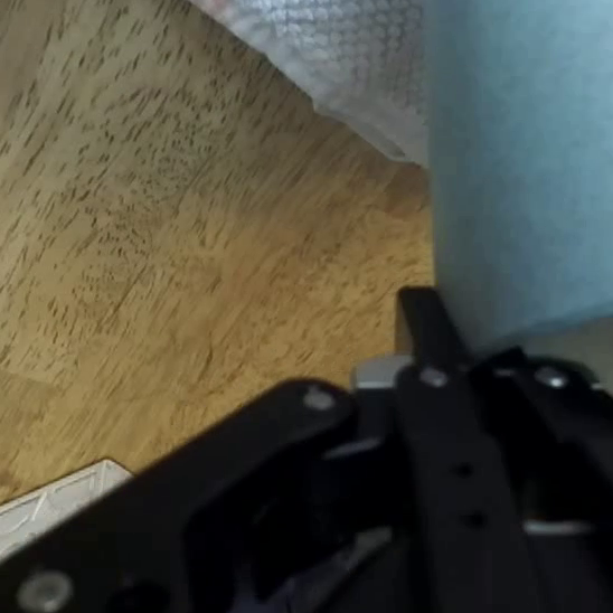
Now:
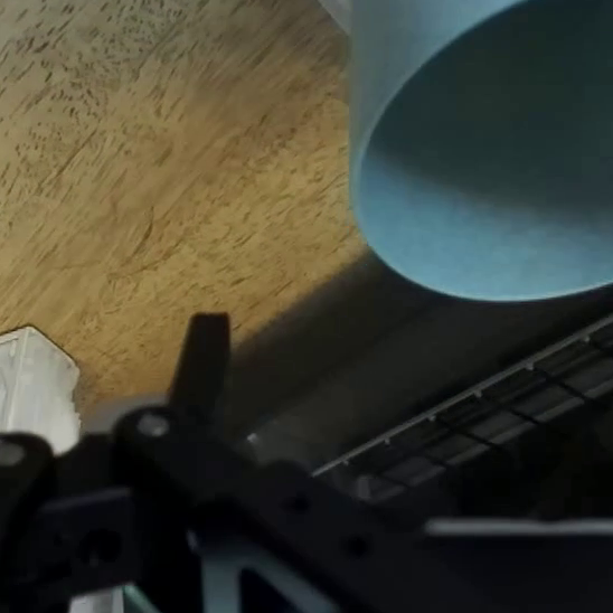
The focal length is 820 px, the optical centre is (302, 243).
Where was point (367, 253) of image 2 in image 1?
hidden
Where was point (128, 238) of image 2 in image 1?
[191, 365]
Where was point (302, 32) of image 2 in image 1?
[333, 151]
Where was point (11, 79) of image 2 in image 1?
[60, 228]
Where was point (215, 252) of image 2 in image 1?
[278, 370]
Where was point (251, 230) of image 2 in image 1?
[312, 346]
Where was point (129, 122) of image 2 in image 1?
[176, 255]
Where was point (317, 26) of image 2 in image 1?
[346, 143]
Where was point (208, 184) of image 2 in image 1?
[262, 305]
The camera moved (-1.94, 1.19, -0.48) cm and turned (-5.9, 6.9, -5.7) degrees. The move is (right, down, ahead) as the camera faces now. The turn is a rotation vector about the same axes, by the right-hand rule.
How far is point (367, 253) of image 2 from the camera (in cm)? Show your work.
Match in image 1: hidden, so can't triangulate
Depth by eye ≈ 39.5 cm
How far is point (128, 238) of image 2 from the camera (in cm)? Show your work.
Match in image 1: (191, 365)
Lens distortion: small
With the camera's turn undone = (191, 365) rotated by (5.9, -6.9, 5.7) degrees = (82, 265)
Disparity in x = 82 - 128 = -46 px
Pixels from centre = 82 - 302 = -220 px
Depth = (focal length * move right - pixels from centre * move ahead) / disparity = (820 * (-1.94) - (-220) * (-0.48)) / (-46) = (-1590.8 - 105.6) / (-46) = -1696.4 / (-46) = 36.9 cm
